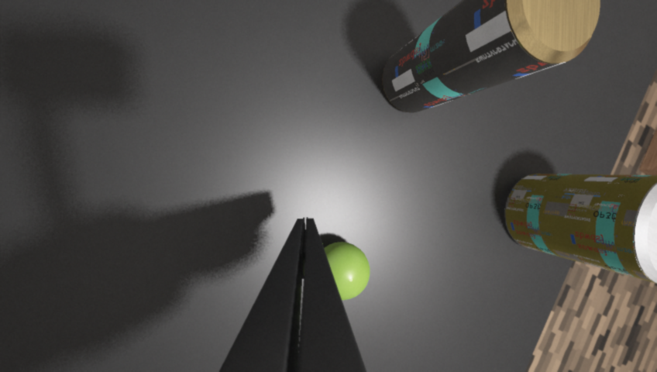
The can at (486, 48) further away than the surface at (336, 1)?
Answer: No.
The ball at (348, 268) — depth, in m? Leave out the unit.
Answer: 0.215
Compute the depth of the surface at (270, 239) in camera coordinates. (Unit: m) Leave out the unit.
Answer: 0.241
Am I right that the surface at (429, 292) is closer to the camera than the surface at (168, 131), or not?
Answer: No.
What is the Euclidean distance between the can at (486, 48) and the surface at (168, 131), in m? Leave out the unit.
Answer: 0.205
